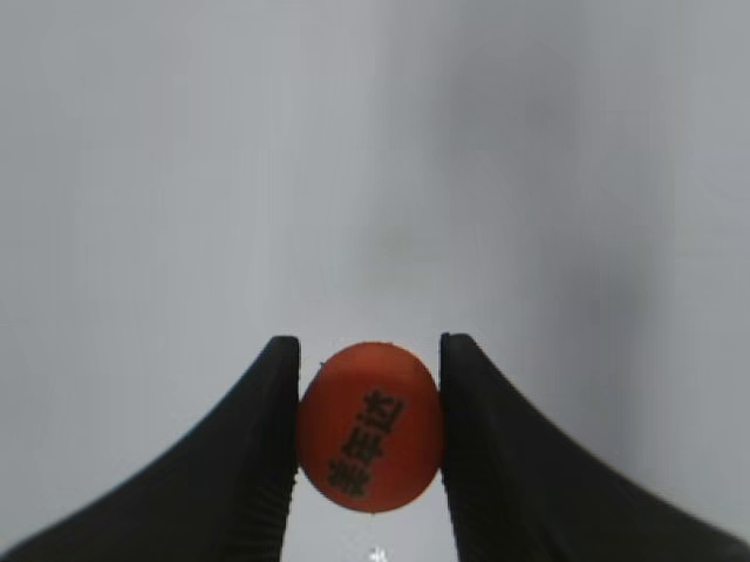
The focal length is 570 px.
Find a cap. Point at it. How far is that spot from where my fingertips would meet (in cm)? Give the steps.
Where the fingertips would meet: pixel (372, 379), depth ≈ 12.1 cm
Cap: pixel (369, 426), depth ≈ 10.6 cm
Ahead = object depth − fingertip depth = 10.6 − 12.1 = -1.5 cm
Right of the fingertips ≈ 0.0 cm
Down from the fingertips ≈ 0.5 cm
Total distance = √(ahead² + right² + down²) = √((-1.5)² + 0.0² + 0.5²) = 1.6 cm
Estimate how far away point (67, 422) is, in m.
0.252
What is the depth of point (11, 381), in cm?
25.5
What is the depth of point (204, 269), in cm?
24.6
